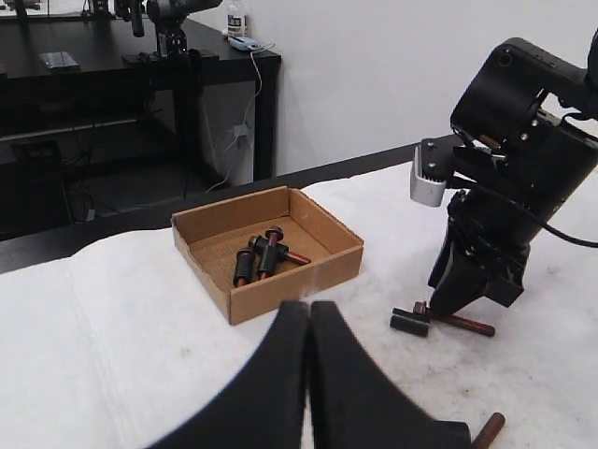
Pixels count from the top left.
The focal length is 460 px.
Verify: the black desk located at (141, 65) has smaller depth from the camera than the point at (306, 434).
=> no
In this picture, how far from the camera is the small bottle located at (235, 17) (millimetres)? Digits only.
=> 1591
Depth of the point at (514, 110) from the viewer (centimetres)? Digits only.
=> 34.0
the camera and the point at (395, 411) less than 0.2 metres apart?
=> yes
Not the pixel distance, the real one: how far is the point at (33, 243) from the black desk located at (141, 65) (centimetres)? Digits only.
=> 81.0
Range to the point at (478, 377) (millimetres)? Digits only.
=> 389
